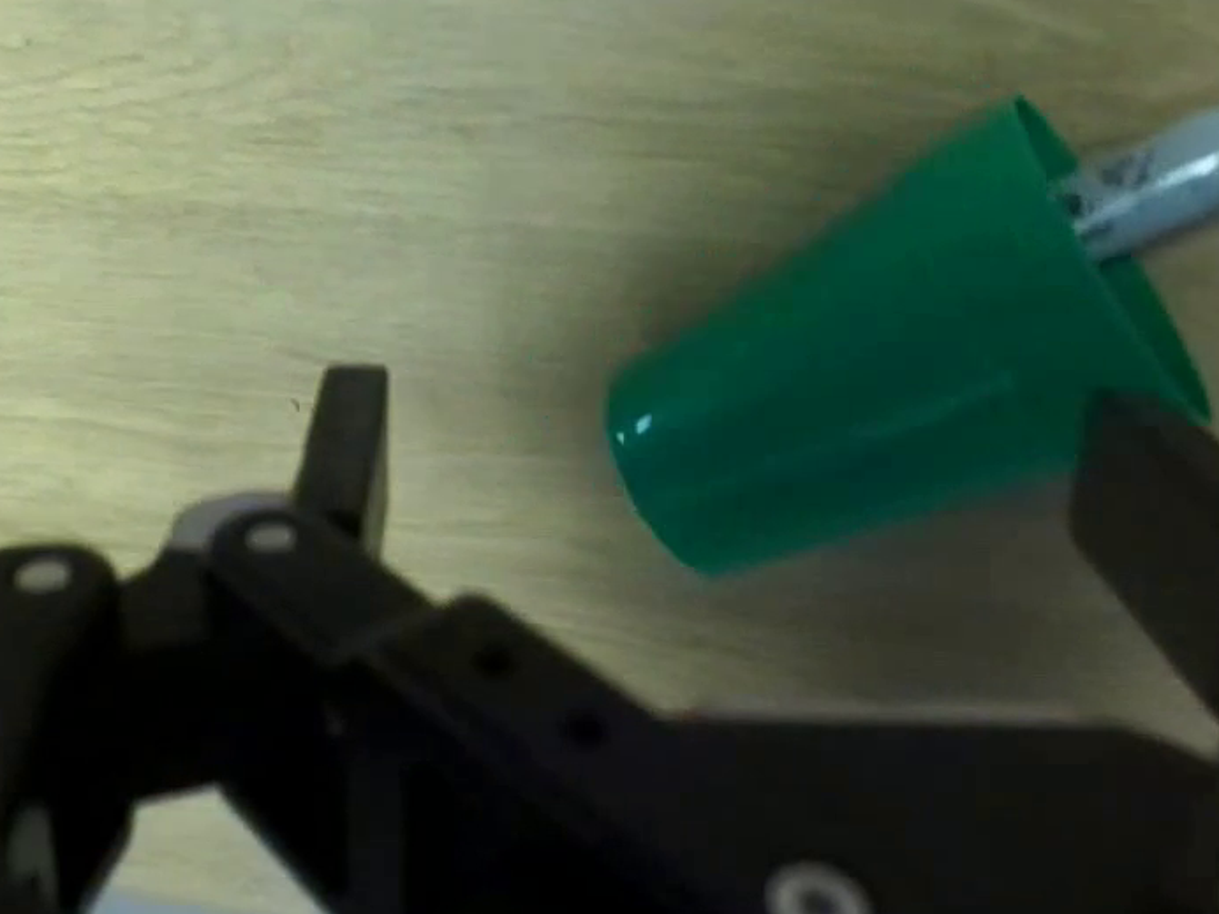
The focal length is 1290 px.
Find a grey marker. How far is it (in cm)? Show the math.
Position in the image: (1188, 176)
Edge pixels: (1159, 133), (1199, 225)
Size in the image = √((1199 - 1159)² + (225 - 133)²) = 100 px
Real size ≈ 2.1 cm
Distance = focal length × real size / size in the image = 1290 × 2.1 / 100 = 27.1 cm
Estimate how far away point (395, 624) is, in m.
0.098
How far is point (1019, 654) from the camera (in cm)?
34.3
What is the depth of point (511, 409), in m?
0.338
